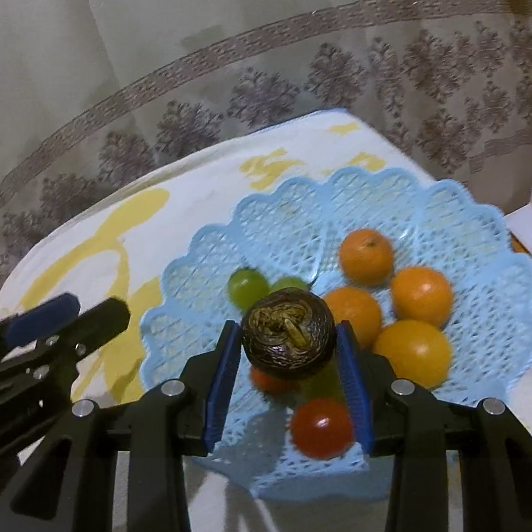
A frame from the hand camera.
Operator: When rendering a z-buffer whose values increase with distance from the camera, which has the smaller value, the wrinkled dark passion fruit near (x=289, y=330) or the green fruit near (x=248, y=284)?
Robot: the wrinkled dark passion fruit
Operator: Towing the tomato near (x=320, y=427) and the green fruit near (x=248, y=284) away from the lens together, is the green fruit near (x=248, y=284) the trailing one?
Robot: no
